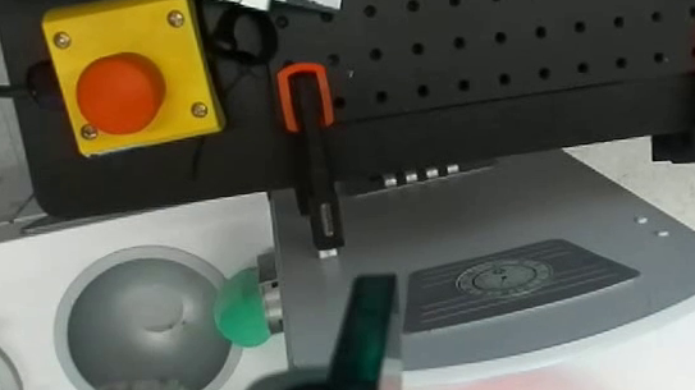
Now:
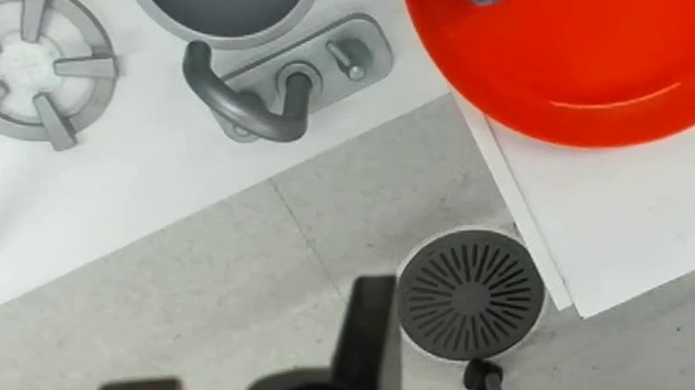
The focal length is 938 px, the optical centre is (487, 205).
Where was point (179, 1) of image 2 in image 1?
[98, 366]
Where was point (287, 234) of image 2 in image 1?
out of view
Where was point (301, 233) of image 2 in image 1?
out of view
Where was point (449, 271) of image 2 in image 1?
out of view
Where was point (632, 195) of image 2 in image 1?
out of view
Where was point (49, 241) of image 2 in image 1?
out of view
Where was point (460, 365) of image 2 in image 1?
out of view
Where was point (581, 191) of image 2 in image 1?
out of view
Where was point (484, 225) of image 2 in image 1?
out of view
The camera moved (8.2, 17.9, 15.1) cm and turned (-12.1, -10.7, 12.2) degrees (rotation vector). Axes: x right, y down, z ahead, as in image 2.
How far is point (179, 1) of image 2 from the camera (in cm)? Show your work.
Match in image 1: (98, 366)
Lens distortion: small
Corrected for the turn = (98, 366) rotated by (12.1, 10.7, -12.2) degrees = (314, 219)
Disparity in y = 219 − 1 = 218 px
Pixels from centre = 219 − 205 = 14 px
Depth = (focal length × move down − pixels from centre × move ahead) / disparity = (938 × 17.9 − 14 × 15.1) / 218 = (16790.2 − 211.4) / 218 = 16578.8 / 218 = 76.0 cm
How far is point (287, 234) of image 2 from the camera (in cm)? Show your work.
Match in image 1: out of view, so can't triangulate
Depth by eye ≈ 133.1 cm
